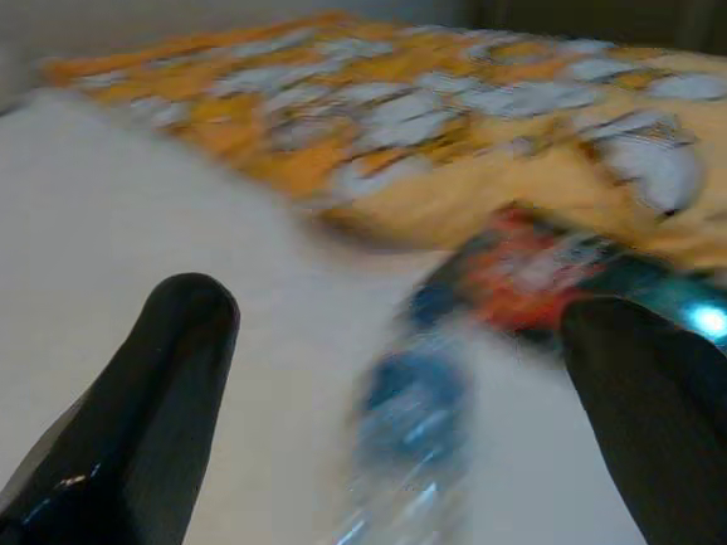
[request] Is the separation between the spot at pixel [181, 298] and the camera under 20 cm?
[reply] Yep.
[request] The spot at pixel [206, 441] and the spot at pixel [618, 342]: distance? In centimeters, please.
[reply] About 7.1 cm.
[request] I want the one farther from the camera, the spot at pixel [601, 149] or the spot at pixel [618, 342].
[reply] The spot at pixel [601, 149].
